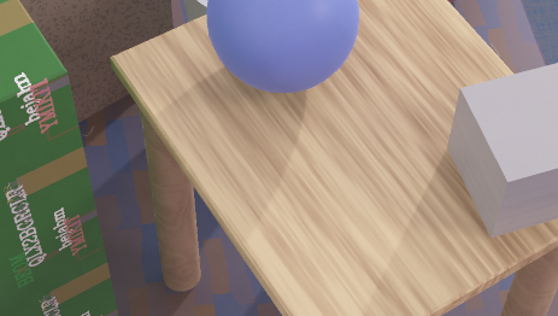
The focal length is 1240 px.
* **straight-line distance the ball at x=282, y=16 to the block at x=539, y=145 (centimetres):** 9.4
* **pixel x=0, y=303 distance from viewpoint (centimetres):** 47.7
* **distance from camera to the ball at x=282, y=16 (centimetres):** 40.8
* **camera range to the block at x=539, y=145 (centimetres):** 39.5
* **closer to camera (pixel x=500, y=185 vs pixel x=121, y=291):** pixel x=500, y=185
* **pixel x=407, y=239 z-depth (centimetres):** 41.6
